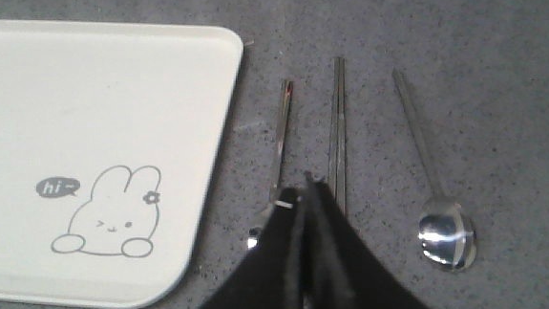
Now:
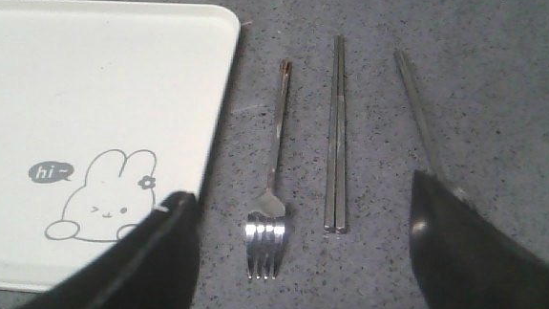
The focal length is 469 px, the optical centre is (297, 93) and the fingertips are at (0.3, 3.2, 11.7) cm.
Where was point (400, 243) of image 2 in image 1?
[399, 257]
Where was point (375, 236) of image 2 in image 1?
[375, 250]
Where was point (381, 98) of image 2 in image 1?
[380, 116]
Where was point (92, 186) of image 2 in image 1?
[97, 200]
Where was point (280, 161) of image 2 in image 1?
[281, 177]
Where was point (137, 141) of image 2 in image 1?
[143, 157]
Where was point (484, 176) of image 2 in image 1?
[481, 192]
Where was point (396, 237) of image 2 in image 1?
[395, 251]
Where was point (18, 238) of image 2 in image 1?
[25, 251]
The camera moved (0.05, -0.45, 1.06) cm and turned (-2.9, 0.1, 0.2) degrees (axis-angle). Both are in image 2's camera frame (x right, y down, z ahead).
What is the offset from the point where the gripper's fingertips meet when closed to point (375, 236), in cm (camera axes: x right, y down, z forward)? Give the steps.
Match in image 1: (375, 250)
Lens distortion: small
With the camera's turn undone = (375, 250) rotated by (2.9, -0.1, -0.2) degrees = (373, 224)
Parallax in y = 224 - 236 = -12 px
Pixels from centre = 224 - 93 = 131 px
Depth = (focal length * move down - pixels from centre * move ahead) / parallax = (469 * (-0.45) - 131 * 1.06) / (-12) = (-211.05 - 138.86) / (-12) = -349.91 / (-12) = 29.2 cm
Right of the camera = (x - centre x) * depth / focal length = (375 - 297) * 29.2 / 469 = 4.9 cm
Down from the camera = (y - centre y) * depth / focal length = (236 - 93) * 29.2 / 469 = 8.9 cm
Offset = (right, down, depth) - fingertips = (4.9, 8.9, 29.2) - (0.3, 3.2, 11.7) = (4.6, 5.7, 17.5) cm
Between the fingers? no
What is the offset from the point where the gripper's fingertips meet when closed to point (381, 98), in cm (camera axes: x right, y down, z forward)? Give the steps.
Match in image 1: (380, 116)
Lens distortion: small
With the camera's turn undone = (380, 116) rotated by (2.9, -0.1, -0.2) degrees = (379, 92)
Parallax in y = 92 - 98 = -6 px, too small to triangulate
Depth: about 37.5 cm
Right of the camera = (x - centre x) * depth / focal length = (381 - 297) * 37.5 / 469 = 6.7 cm
Down from the camera = (y - centre y) * depth / focal length = (98 - 93) * 37.5 / 469 = 0.4 cm
Offset = (right, down, depth) - fingertips = (6.7, 0.4, 37.5) - (0.3, 3.2, 11.7) = (6.4, -2.8, 25.8) cm
Between the fingers? no
